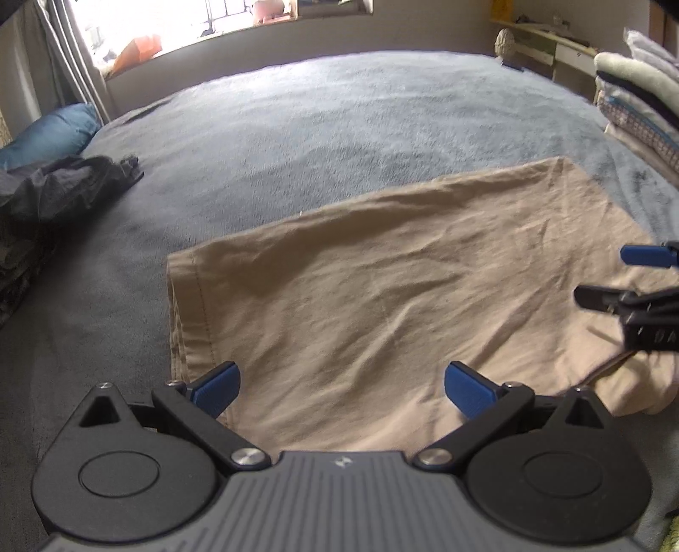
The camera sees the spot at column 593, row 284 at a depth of 199 millimeters.
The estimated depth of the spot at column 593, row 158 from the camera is 340 millimeters.
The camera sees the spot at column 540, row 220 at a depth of 244 millimeters.
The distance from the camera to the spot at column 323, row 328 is 186 millimeters.
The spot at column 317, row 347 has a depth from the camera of 178 millimeters.
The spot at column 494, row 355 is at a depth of 168 millimeters.
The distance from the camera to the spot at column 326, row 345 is 178 millimeters.
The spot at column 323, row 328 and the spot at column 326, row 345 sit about 12 millimeters from each other.
